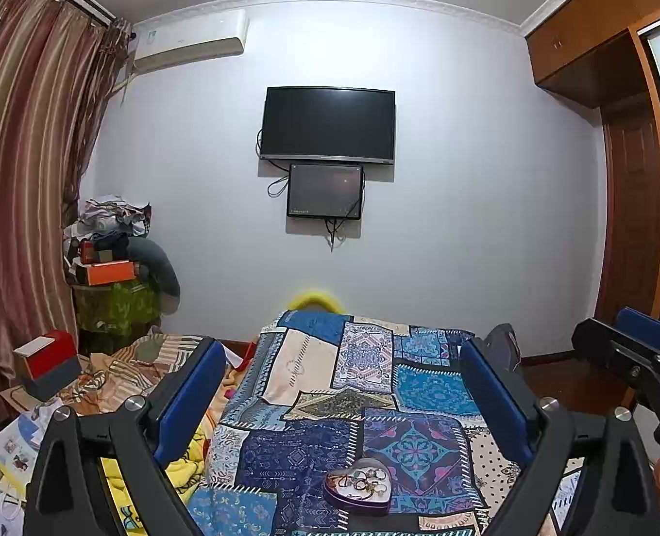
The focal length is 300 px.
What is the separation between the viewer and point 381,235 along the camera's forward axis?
1.647 metres

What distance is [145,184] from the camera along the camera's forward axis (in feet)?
5.359

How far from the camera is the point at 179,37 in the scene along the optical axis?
1334mm

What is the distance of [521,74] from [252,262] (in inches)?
87.51

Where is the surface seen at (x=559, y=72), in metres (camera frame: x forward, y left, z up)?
(1.149, -1.449, 1.241)

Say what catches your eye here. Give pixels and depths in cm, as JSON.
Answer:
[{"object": "purple heart-shaped tin", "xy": [359, 487], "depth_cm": 34.2}, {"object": "cluttered stand", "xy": [113, 281], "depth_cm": 126.2}, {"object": "blue patchwork cloth", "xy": [303, 455], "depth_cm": 42.3}]

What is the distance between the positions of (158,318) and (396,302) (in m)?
1.538

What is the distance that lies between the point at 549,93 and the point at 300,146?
1837mm

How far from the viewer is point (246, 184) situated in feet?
5.330

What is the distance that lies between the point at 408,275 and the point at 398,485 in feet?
4.557

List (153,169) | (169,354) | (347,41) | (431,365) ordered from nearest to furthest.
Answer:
1. (431,365)
2. (169,354)
3. (347,41)
4. (153,169)

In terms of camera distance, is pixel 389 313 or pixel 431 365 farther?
pixel 389 313

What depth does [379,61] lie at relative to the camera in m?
1.474

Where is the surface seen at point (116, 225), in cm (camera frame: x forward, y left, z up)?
(136.8, 121.5, 22.7)

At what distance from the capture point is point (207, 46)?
4.571 feet

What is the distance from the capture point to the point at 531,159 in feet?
5.016

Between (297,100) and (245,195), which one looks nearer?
(297,100)

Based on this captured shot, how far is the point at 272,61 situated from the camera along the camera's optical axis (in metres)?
1.494
